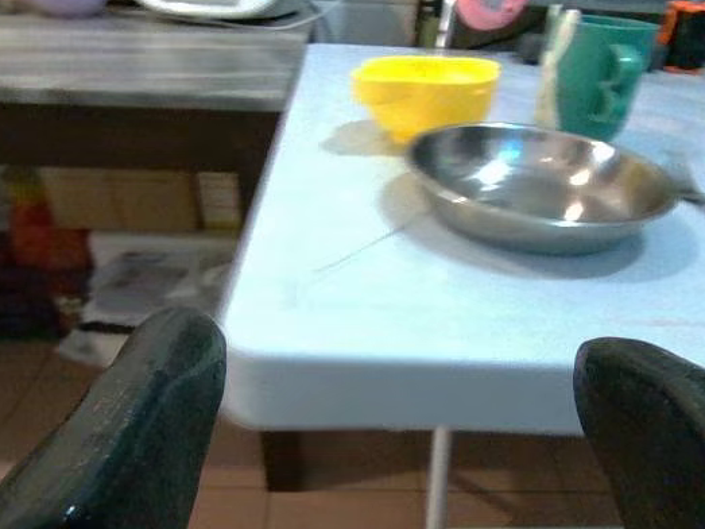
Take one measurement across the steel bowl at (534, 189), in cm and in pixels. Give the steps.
True size ≈ 13.9 cm
Opposite edges: (411, 169), (667, 212)
Size in pixels = √((667 - 411)² + (212 - 169)²) = 260 px
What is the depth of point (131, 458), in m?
0.06
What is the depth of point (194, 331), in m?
0.09
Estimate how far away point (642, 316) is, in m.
0.25
